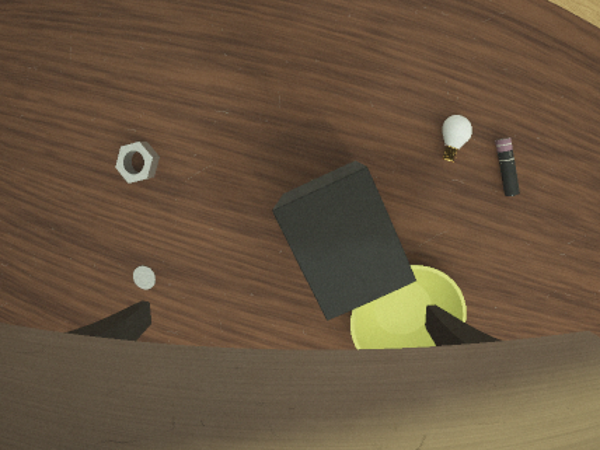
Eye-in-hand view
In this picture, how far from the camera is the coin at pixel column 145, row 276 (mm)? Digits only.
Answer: 370
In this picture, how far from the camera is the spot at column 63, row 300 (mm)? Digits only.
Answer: 383
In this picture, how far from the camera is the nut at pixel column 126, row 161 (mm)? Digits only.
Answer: 342
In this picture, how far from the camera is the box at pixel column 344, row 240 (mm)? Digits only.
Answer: 267
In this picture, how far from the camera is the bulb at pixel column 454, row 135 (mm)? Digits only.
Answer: 313
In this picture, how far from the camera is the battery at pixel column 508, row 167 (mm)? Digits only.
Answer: 324
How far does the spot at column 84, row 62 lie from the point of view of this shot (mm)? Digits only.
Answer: 335
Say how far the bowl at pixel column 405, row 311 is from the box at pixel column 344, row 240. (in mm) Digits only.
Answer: 136
